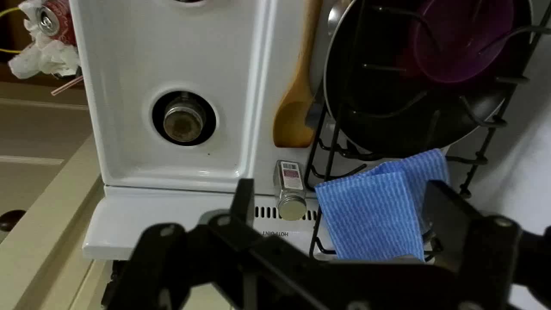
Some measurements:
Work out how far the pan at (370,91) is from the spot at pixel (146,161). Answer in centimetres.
39.0

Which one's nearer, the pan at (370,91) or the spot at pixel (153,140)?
pan at (370,91)

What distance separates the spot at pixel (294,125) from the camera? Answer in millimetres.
497

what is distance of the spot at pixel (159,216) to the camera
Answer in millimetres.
539

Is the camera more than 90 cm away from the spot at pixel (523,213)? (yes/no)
no

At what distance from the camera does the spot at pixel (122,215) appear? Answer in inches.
20.9

